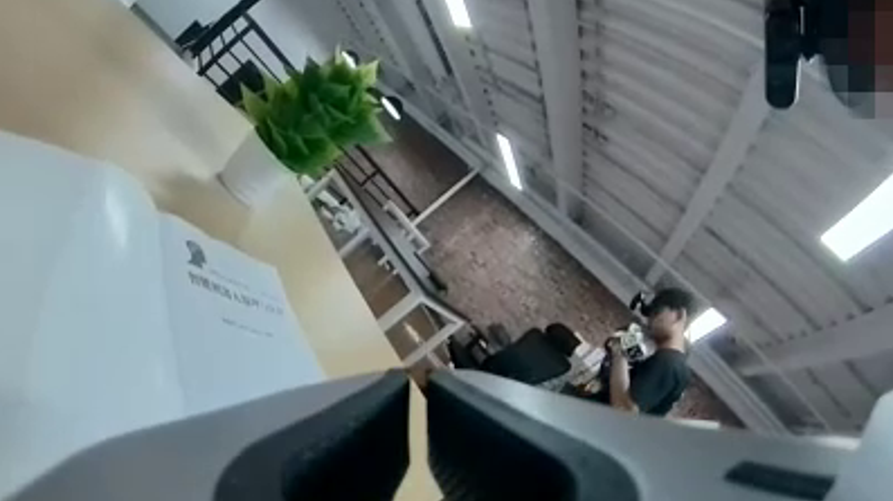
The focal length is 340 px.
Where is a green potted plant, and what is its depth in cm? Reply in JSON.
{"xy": [322, 111], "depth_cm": 47.3}
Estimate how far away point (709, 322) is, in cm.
256.9
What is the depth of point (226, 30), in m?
3.40
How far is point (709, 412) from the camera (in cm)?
324.2
